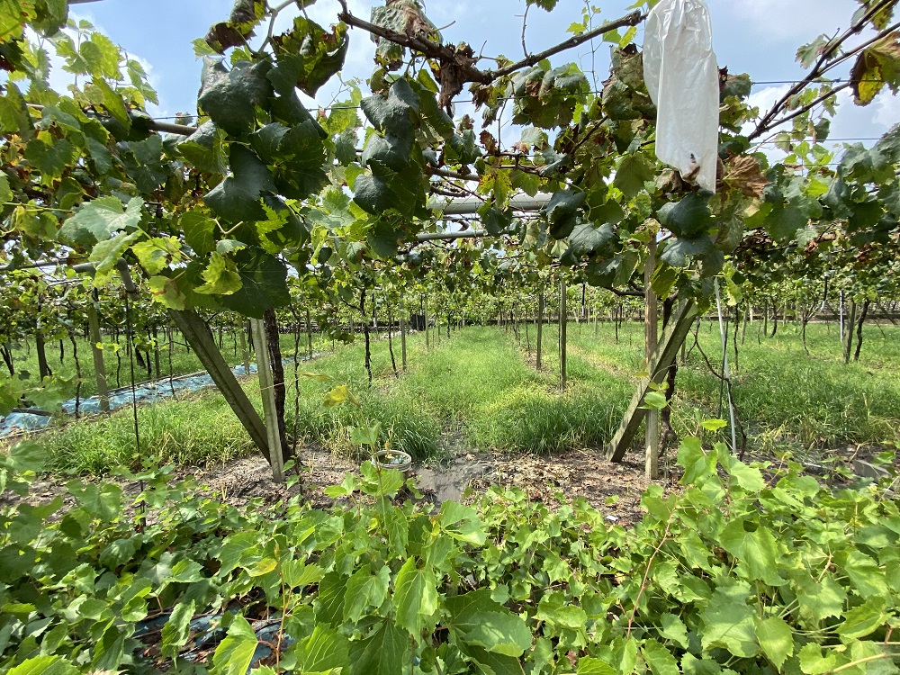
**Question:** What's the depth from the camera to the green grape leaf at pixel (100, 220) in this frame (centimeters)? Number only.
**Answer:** 83.1

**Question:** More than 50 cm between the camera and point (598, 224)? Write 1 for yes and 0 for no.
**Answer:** 1

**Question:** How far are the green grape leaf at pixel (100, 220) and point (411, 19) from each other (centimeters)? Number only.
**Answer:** 73.5

